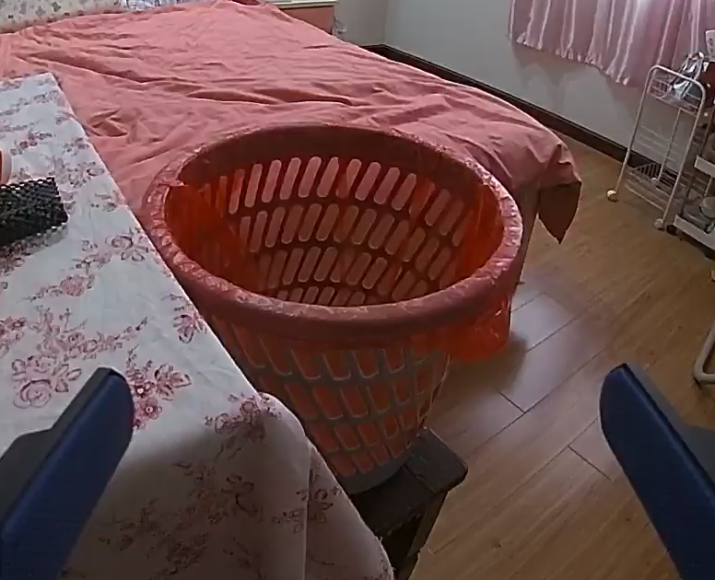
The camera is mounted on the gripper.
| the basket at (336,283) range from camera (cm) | 60.2 |
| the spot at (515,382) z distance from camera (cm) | 127.3 |
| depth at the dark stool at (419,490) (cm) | 54.1 |
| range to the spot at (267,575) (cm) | 27.4 |
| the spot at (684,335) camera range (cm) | 143.2 |
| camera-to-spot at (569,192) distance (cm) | 133.6 |
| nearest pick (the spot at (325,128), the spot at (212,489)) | spot at (212,489) |
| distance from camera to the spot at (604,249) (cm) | 176.7 |
